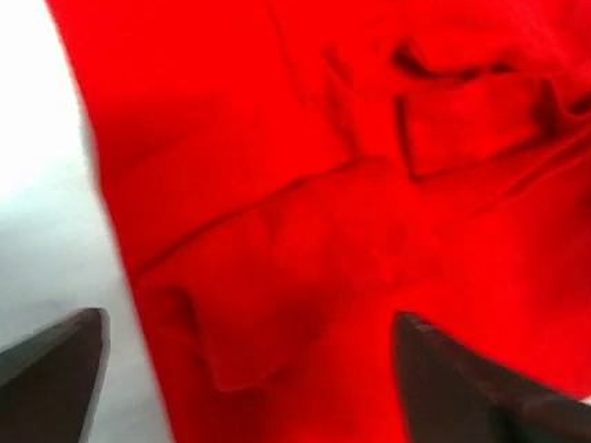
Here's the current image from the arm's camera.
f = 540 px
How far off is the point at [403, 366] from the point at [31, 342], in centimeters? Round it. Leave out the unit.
9
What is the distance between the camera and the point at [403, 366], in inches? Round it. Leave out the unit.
5
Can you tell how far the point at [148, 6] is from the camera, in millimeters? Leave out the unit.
176
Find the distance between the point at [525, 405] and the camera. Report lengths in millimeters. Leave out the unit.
82
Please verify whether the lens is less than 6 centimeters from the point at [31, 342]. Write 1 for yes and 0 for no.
0
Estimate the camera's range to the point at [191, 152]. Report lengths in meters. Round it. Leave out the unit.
0.19
